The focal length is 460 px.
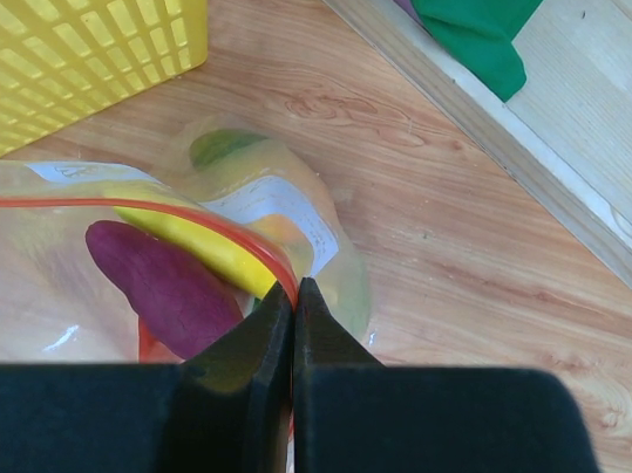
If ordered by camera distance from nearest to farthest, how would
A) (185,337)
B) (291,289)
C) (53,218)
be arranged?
(291,289) < (185,337) < (53,218)

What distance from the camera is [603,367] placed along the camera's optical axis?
42.2 cm

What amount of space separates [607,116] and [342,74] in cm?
25.6

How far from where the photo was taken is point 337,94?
1.334 feet

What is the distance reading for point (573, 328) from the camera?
1.381 ft

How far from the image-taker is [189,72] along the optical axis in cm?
39.5

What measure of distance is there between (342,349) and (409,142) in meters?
0.350

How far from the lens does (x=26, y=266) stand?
0.376 meters

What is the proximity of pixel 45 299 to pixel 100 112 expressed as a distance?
0.535ft

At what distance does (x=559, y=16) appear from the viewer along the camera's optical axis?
426mm

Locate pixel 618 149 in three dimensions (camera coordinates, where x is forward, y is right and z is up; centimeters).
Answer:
(42.7, 28.7, 8.3)

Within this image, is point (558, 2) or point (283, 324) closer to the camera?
point (283, 324)

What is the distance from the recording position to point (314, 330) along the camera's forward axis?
0.098 m

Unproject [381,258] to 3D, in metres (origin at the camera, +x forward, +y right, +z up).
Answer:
(0.405, 0.058, -0.019)

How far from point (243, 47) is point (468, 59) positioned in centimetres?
19.2

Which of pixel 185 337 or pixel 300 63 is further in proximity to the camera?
pixel 300 63

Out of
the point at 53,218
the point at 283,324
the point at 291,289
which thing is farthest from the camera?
the point at 53,218

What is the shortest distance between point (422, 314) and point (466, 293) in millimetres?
45

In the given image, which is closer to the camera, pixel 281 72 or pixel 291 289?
pixel 291 289

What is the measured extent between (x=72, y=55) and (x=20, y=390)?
0.291m

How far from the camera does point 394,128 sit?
1.348 ft

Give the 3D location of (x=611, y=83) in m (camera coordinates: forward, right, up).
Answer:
(0.428, 0.282, 0.146)

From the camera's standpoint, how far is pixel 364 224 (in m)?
0.405
